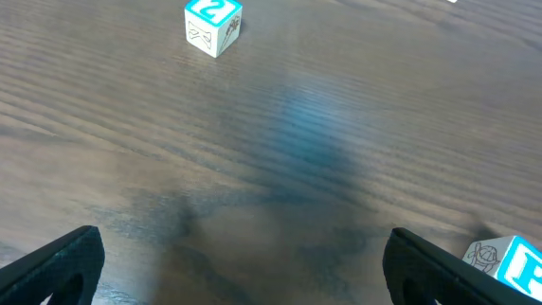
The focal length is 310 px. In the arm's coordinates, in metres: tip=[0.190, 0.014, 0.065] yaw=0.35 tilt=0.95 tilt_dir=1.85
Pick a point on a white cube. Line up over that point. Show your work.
White cube: pixel (212, 11)
Going straight down, the gripper lands at: (223, 266)
Offset right in the picture: about -0.016 m
Offset up in the picture: about 0.155 m
Picture right, in the arm's axes = (cos(yaw), sin(yaw)) = (cos(0.35), sin(0.35)) = (0.939, 0.343)
Picture up, in the arm's axes = (-sin(yaw), cos(yaw)) = (-0.343, 0.939)
Move = offset right * picture right + offset up * picture up = -0.016 * (0.939, 0.343) + 0.155 * (-0.343, 0.939) = (-0.068, 0.140) m
Goal = tip + move = (0.190, 0.014) + (-0.068, 0.140) = (0.122, 0.154) m
Distance to move = sqrt((-0.068)^2 + 0.140^2) = 0.156 m
Already lined up (within 0.02 m)? 0.156 >= 0.02, so no
